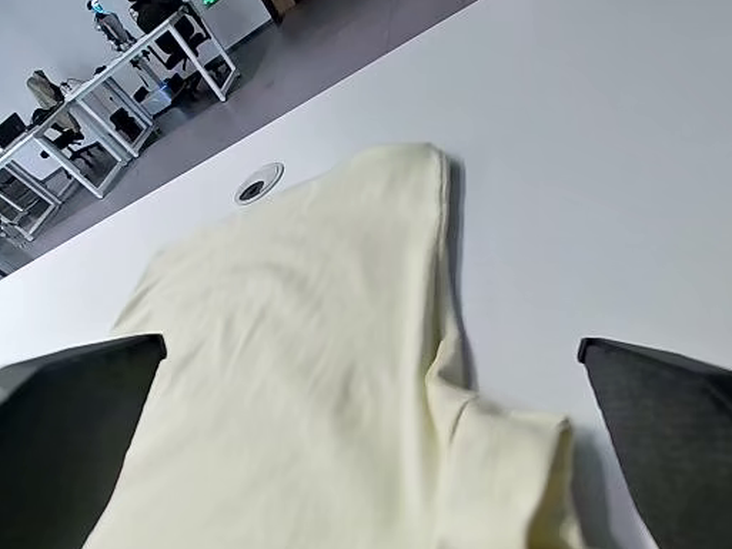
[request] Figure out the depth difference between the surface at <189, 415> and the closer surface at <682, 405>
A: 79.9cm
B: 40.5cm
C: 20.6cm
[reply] C
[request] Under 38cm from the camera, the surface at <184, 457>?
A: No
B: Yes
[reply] B
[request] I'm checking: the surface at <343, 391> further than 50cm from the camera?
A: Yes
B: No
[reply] B
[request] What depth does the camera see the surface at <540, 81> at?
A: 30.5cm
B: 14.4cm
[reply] A
